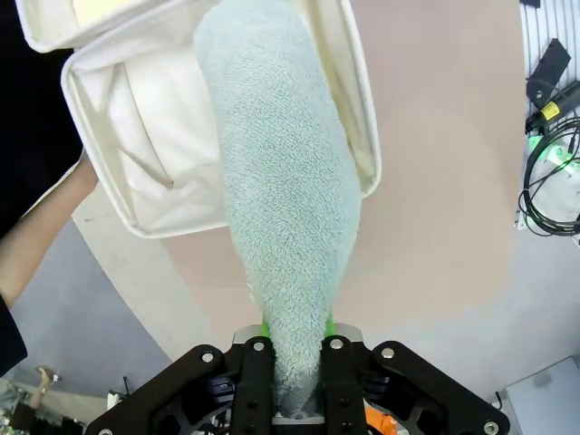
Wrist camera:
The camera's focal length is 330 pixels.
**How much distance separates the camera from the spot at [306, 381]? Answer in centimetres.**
About 11.1 cm.

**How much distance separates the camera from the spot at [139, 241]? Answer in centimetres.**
About 160.2 cm.

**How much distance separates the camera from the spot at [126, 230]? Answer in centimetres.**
About 156.6 cm.

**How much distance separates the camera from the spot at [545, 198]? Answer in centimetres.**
About 53.5 cm.

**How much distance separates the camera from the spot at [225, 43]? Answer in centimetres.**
About 16.1 cm.

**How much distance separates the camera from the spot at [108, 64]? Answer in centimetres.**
About 27.4 cm.

